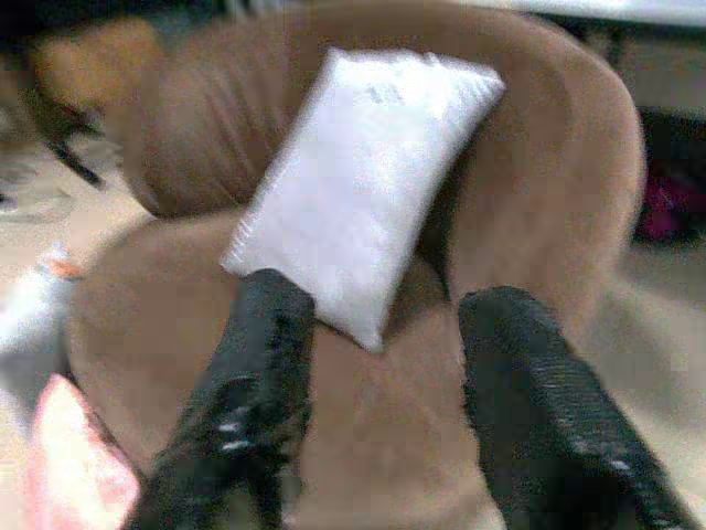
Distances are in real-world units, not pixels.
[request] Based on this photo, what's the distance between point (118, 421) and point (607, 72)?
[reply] That's roughly 75.7cm.
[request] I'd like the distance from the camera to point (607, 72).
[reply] 57.1cm.
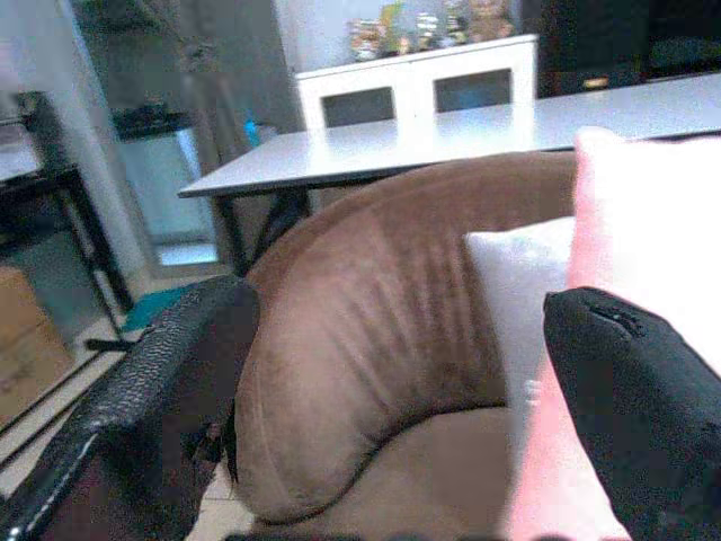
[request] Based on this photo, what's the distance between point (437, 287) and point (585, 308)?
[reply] That's roughly 61.8cm.
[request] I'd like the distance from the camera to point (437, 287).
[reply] 70.1cm.
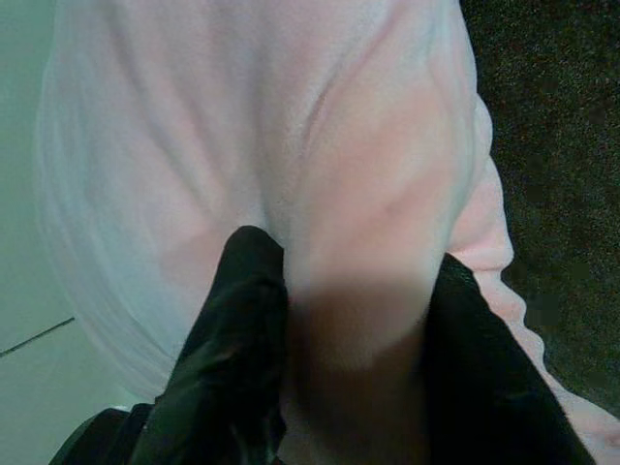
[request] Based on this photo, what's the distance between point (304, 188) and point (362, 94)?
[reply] That's roughly 1.9cm.
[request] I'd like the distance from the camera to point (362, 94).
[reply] 6.6cm.
